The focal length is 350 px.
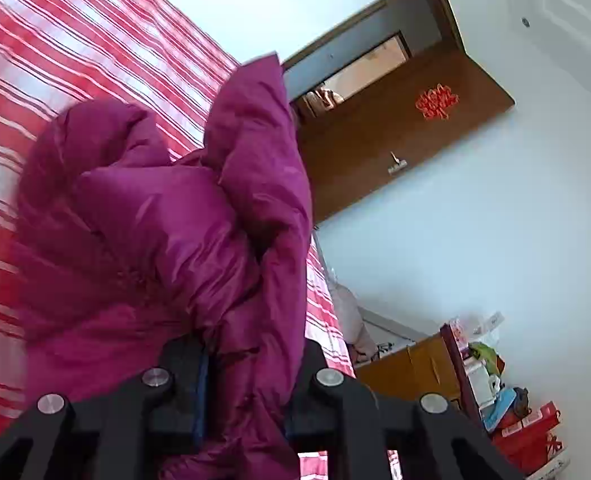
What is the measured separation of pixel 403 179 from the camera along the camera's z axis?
240.8cm

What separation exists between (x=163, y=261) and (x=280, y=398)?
49 mm

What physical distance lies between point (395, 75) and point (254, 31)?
131.1 centimetres

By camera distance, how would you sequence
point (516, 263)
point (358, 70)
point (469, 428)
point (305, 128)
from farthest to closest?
point (358, 70) > point (305, 128) > point (516, 263) > point (469, 428)

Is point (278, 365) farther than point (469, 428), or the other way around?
point (278, 365)

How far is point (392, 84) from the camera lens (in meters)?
2.633

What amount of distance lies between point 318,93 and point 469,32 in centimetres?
252.5

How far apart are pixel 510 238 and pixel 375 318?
1.004 m

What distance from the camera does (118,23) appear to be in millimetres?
561

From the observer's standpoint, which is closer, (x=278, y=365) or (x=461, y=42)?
(x=278, y=365)

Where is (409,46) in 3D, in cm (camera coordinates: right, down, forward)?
(162.7, -251.4, 395.3)

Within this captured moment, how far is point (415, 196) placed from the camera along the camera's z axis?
230.0cm

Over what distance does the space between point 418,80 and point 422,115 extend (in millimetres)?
377

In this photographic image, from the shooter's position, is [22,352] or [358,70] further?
[358,70]

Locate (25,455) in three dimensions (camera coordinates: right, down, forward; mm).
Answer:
(-53, 48, 45)

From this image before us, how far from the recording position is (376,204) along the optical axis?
2.475 meters

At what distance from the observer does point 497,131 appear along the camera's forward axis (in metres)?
2.078

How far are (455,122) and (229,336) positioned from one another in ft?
8.493

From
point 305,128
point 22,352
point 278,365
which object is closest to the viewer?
point 278,365

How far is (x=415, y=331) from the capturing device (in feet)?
6.541

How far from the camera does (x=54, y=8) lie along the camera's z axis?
38.7 cm

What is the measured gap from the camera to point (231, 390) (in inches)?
3.29

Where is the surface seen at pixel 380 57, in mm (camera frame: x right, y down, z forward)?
(1219, -2396, 4090)
